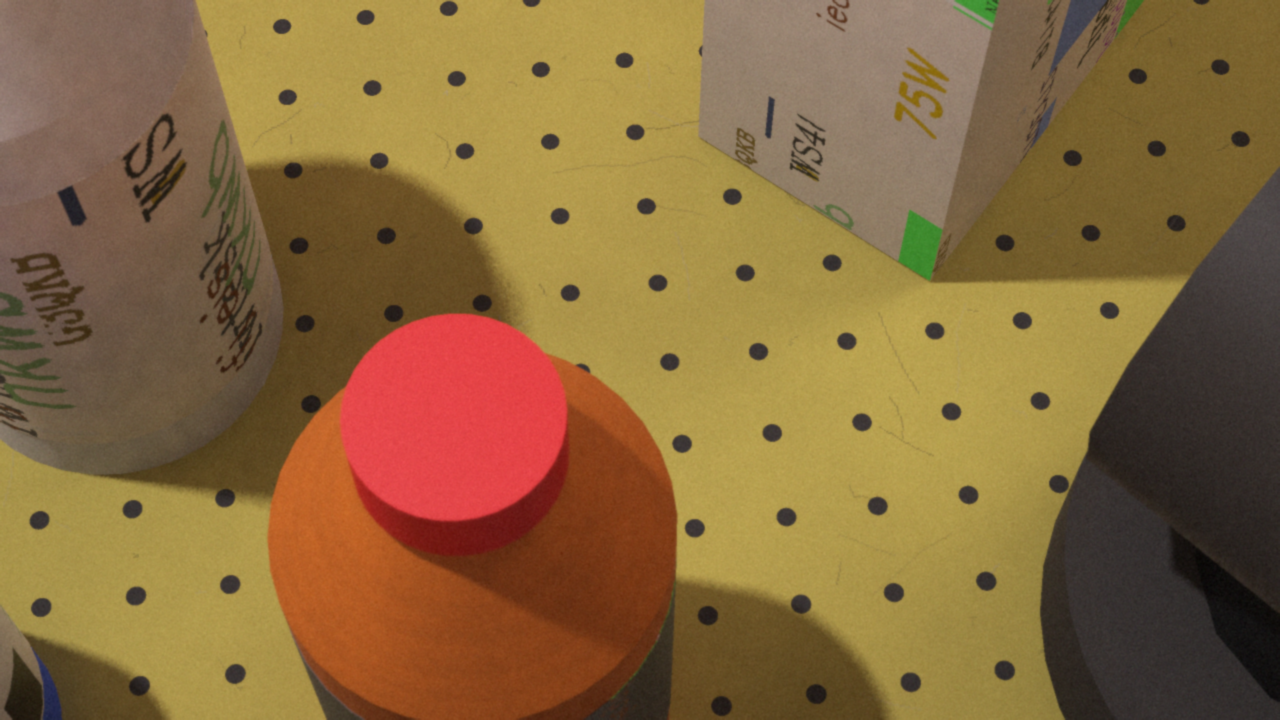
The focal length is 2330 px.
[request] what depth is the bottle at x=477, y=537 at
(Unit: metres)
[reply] 0.308 meters
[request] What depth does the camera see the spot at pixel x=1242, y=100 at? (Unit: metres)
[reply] 0.483 meters
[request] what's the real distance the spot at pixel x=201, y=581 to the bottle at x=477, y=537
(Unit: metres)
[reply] 0.144 meters
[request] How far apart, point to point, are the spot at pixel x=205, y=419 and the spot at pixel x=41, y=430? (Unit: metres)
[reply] 0.031 meters
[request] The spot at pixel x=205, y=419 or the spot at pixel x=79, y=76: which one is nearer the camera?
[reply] The spot at pixel x=79, y=76
